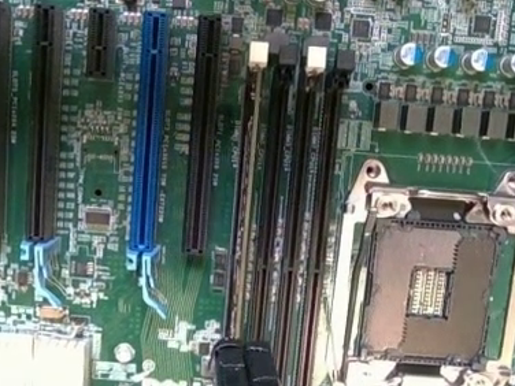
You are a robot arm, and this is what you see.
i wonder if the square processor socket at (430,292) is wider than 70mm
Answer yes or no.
No.
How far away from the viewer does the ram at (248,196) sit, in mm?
I'd say 211mm.
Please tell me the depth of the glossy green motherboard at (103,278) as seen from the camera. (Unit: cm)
Approximately 21.8cm.
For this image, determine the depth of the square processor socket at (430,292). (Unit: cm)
I'd say 21.5cm.
